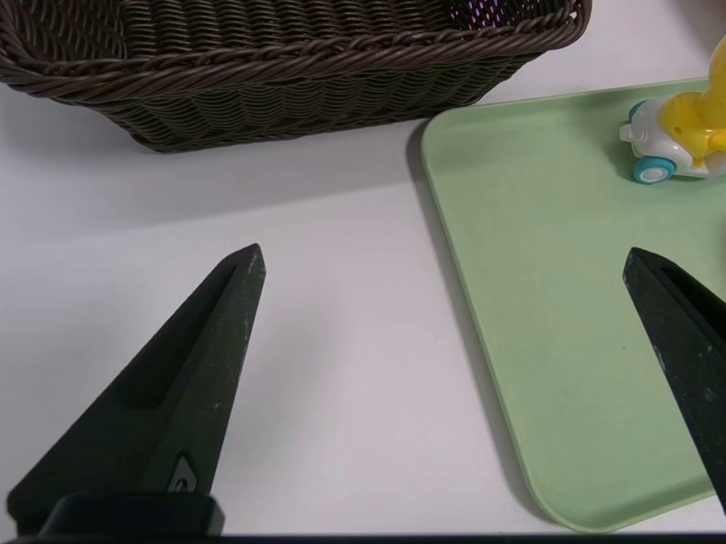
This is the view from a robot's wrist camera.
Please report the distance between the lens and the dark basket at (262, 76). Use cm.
23.0 cm
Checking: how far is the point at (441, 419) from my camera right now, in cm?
26.5 cm
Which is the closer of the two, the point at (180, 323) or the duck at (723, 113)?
the point at (180, 323)
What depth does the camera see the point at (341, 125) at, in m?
0.329 m
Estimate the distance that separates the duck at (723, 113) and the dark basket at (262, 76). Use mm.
265 mm
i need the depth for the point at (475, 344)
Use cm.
28.2 cm
